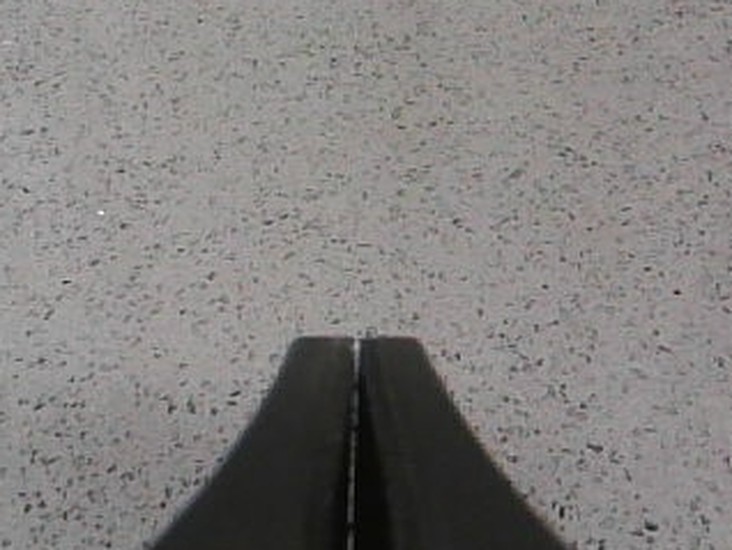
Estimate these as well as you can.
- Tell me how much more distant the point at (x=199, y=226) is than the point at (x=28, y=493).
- ~5.5 cm.
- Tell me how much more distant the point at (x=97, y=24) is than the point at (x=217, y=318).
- ~8.7 cm.
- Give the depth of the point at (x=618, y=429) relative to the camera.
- ~30.7 cm.
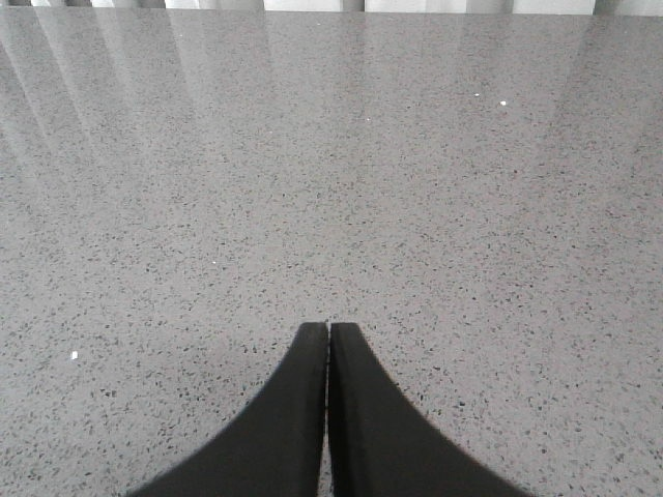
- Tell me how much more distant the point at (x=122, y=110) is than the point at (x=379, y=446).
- ~43.6 cm.
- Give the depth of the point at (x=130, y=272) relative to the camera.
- ~35.3 cm.
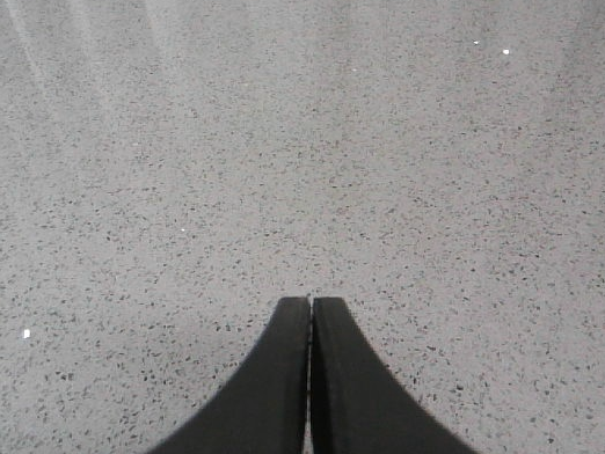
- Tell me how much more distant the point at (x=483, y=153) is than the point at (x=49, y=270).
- ~5.6 cm.
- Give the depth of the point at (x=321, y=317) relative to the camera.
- ~10.2 cm.
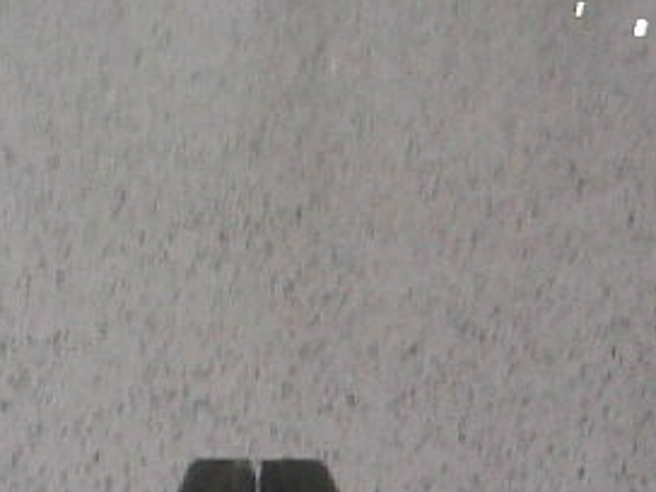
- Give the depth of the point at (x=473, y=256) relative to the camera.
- ~40.6 cm.
